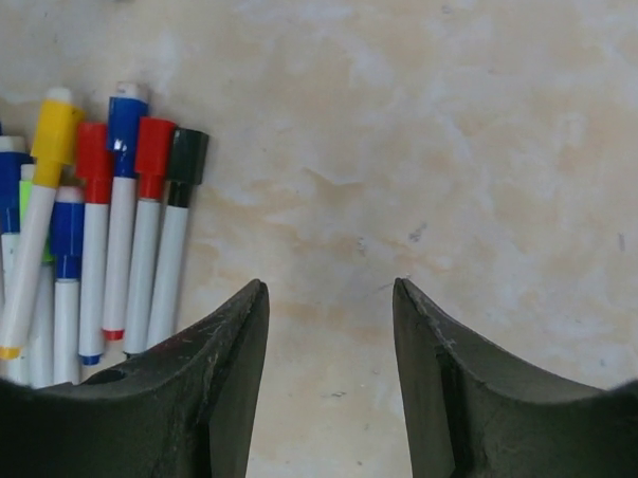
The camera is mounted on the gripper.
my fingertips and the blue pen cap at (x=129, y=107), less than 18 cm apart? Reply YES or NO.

YES

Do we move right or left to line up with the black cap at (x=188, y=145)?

left

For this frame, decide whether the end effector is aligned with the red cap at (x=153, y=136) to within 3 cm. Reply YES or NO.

NO

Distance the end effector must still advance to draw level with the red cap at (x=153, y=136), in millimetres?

70 mm

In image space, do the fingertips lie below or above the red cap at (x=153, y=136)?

below

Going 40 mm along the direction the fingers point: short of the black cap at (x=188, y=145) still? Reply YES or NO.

YES

